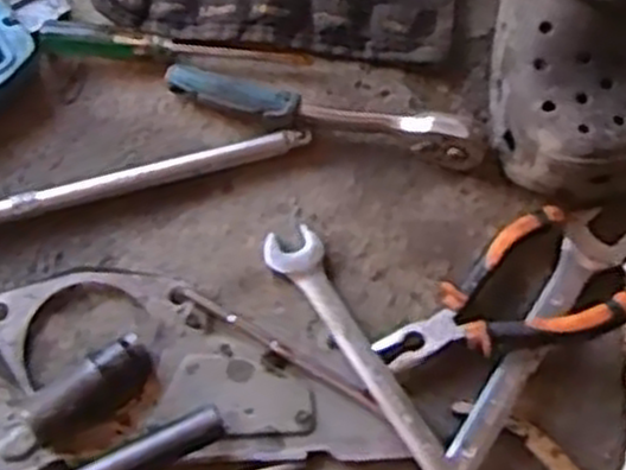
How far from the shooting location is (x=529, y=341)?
21.31 inches

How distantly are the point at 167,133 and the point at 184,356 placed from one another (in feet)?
0.482

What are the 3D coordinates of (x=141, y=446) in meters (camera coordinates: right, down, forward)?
(-0.093, 0.115, 0.496)

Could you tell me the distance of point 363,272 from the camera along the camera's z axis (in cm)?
56.5

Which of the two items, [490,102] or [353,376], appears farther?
[490,102]

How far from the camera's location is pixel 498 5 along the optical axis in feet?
2.050

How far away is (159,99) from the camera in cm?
58.9

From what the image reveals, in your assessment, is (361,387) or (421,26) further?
(421,26)

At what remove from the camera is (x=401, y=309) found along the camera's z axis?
0.562m

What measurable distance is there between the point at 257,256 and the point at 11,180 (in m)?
0.166

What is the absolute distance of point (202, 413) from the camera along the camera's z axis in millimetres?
502

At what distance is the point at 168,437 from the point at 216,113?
0.681ft

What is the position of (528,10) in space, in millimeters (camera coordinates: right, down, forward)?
(130, -139, 579)

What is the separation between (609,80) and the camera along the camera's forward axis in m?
0.576

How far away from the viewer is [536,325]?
53.8 centimetres

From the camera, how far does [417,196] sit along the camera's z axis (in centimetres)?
58.6

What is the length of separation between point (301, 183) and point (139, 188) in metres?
0.103

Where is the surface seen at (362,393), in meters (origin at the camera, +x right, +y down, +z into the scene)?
(0.026, 0.088, 0.535)

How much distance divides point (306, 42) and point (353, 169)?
9.2 cm

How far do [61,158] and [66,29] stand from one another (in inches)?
3.55
